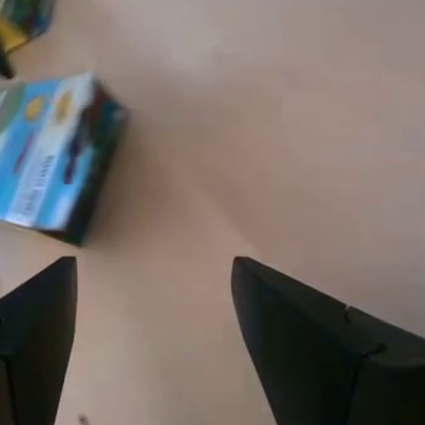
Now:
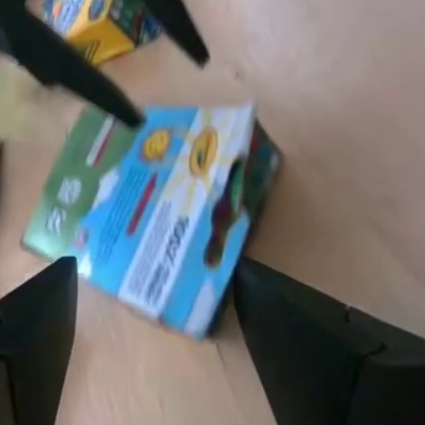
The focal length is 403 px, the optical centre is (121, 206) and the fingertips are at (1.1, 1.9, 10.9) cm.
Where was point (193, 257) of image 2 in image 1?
[56, 179]
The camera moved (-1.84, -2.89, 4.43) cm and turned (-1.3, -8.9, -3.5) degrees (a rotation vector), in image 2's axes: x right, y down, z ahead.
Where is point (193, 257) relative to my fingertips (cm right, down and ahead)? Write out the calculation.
In image 1: (56, 179)
Lens distortion: small
Without the rotation = (56, 179) rotated by (1.3, 8.9, 3.5) degrees = (121, 168)
Parallax in y = 168 - 257 = -89 px
Pixels from centre = 168 - 206 = -38 px
Depth = (focal length * move down - pixels from centre * move ahead) / parallax = (403 * (-2.89) - (-38) * 4.43) / (-89) = (-1164.67 - (-168.34)) / (-89) = -996.33 / (-89) = 11.2 cm
Right of the camera = (x - centre x) * depth / focal length = (193 - 121) * 11.2 / 403 = 2.0 cm
Down from the camera = (y - centre y) * depth / focal length = (257 - 206) * 11.2 / 403 = 1.4 cm
Offset = (right, down, depth) - fingertips = (2.0, 1.4, 11.2) - (1.1, 1.9, 10.9) = (0.9, -0.5, 0.3) cm
Would closing now pinch that exact spot? yes
